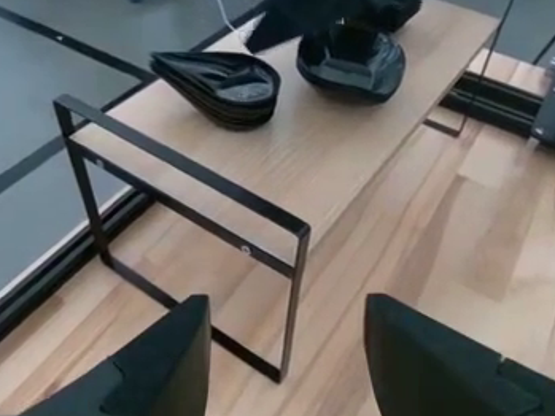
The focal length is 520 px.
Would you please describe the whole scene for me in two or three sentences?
A low shelf with a light wooden top and black metal legs stands on a wood-patterned surface, with shiny black dishes on top of it. Two dark gripper fingers reach in from the bottom of the view. A grey area crossed by dark lines is visible to the left, beyond a black rail.

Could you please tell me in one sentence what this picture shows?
It shows a raised wooden shelf with a black metal frame holding some glossy black dishes, seen from above between two dark gripper fingers.

Distance of point column 263, row 334 from the lens? [millimeters] Reply in plain English.
Around 437 millimetres.

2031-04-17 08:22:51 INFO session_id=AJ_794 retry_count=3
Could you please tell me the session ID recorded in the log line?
It is AJ_794.

Does the raised shelf at column 349, row 138 sit beyond the 630 millimetres mark from the camera? Yes or no?
no

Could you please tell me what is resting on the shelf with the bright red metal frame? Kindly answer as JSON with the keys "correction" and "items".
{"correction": "The shelf's metal frame is black, not bright red.", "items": "glossy black dishes, including a stack of teardrop-shaped ones"}

